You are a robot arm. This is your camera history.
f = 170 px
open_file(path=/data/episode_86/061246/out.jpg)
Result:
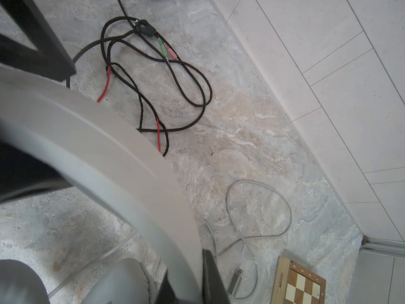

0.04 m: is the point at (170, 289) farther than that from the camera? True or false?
True
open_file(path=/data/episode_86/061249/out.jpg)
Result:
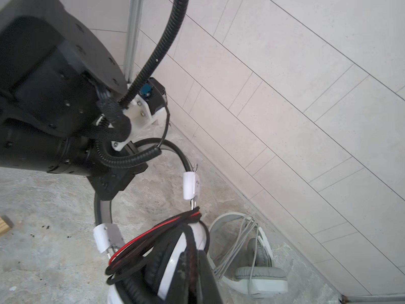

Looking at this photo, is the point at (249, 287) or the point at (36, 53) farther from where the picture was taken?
The point at (249, 287)
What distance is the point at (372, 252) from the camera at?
Approximately 0.518 m
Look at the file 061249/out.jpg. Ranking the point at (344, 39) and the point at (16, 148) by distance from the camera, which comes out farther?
The point at (344, 39)
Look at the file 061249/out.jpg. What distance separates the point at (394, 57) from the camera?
Approximately 0.374 m
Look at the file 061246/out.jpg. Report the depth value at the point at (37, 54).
Approximately 0.078 m
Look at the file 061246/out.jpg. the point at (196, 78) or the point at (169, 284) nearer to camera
The point at (169, 284)
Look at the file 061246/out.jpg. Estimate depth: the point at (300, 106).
Approximately 0.516 m
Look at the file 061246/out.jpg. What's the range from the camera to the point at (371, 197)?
Approximately 0.520 m
